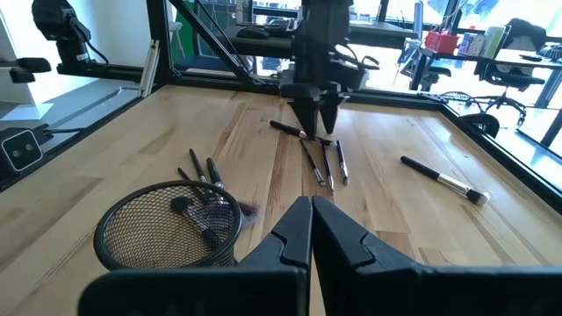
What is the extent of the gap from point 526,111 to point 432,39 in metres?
2.071

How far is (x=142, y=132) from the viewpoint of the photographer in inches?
19.62

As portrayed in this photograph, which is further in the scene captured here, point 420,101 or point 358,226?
point 420,101

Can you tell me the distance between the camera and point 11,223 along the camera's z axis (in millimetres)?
296

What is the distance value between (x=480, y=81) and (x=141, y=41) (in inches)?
152.72

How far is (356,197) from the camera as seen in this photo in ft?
1.274

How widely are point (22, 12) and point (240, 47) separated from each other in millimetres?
2455

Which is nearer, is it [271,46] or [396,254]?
[396,254]

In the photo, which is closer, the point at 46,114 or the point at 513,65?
the point at 513,65

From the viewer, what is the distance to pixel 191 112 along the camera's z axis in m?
0.597

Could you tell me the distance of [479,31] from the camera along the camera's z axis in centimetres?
212.3

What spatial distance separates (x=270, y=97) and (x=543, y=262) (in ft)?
1.928

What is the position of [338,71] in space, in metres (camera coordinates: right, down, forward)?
(0.084, -0.138, 0.454)

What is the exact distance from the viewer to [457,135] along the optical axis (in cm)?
61.1

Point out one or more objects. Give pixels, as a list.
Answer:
- black mesh cup [171,229]

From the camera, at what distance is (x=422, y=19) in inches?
112.25

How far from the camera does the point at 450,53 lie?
2.146 metres

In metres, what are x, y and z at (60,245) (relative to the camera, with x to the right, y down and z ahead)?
(-0.224, 0.087, 0.277)
